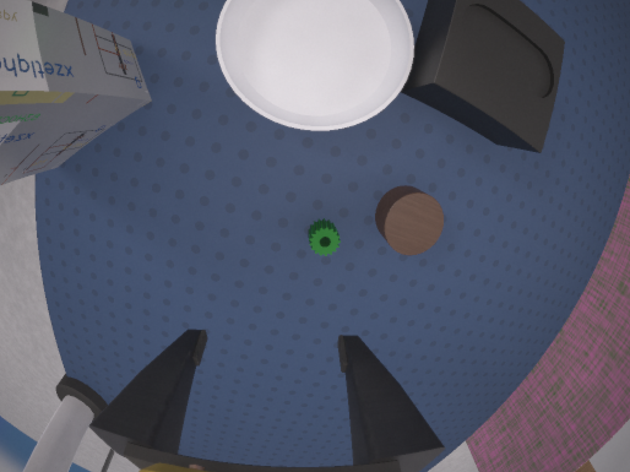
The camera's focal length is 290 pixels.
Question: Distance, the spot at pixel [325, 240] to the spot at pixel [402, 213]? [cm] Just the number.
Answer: 6

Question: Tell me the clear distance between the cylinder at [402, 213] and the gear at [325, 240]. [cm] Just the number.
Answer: 3

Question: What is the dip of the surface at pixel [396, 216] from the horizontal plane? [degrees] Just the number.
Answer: 1

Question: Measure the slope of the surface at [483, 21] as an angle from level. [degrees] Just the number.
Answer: 0

